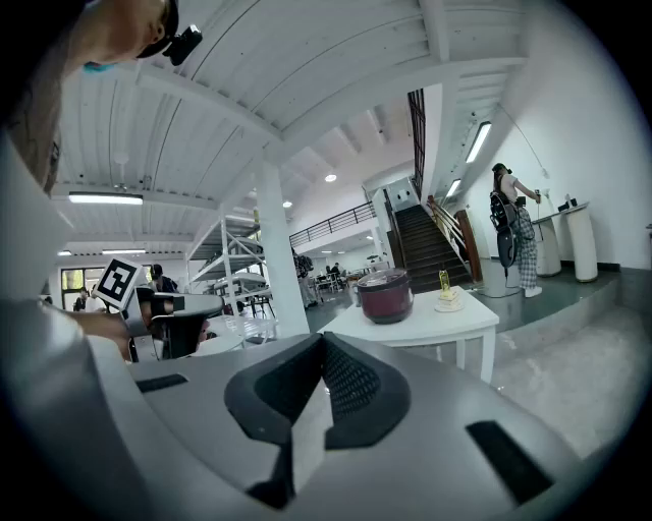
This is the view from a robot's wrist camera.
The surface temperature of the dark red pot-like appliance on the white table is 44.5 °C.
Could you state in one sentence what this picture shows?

The picture shows a gripper-mounted, wide-angle view of a large white indoor space with a staircase, a white table bearing a pot-like appliance, and people using or wearing equipment.

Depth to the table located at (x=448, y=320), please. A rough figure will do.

around 0.5 m

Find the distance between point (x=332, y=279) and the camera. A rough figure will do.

around 6.3 m

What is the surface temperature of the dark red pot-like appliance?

The surface temperature of the appliance is 44.5 °C.

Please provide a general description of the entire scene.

The photo shows a spacious, white-walled indoor area with a high ceiling, a dark staircase and metal shelving, seen through a wide-angle lens above a grey gripper with black fingers. A white table in the middle holds a dark red and grey pot-like appliance and a small yellow item. A person wearing a backpack-like device stands on the right, and part of another person is visible at the upper left.

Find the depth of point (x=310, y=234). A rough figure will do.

around 8.6 m

